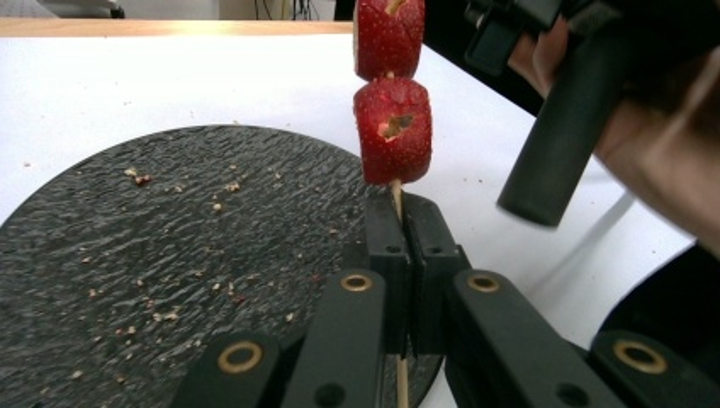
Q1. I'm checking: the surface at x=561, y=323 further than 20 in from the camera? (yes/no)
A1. no

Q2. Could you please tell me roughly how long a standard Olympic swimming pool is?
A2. An Olympic swimming pool is 50 metres long.

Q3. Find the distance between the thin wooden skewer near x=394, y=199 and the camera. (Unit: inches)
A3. approximately 4.2 in

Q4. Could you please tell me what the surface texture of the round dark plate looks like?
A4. It has a rough, rippled texture that resembles slate.

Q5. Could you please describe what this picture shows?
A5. A black gripper holds a wooden skewer with red fruit-like pieces on it, beside a round dark plate with crumbs on a white table, while a hand is partly visible on the right.

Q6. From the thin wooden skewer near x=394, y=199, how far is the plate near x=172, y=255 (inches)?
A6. approximately 5.1 in

